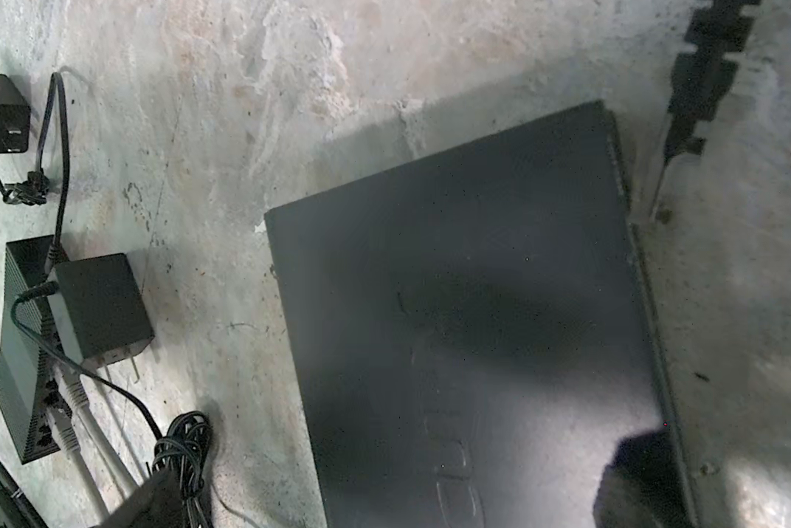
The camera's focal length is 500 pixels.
If the loose black connector at (717, 29) and the switch at (466, 351) swapped places, would the loose black connector at (717, 29) end up farther left in the picture? Yes
Is the horizontal gap from the loose black connector at (717, 29) to the right edge bigger than half the image width? No
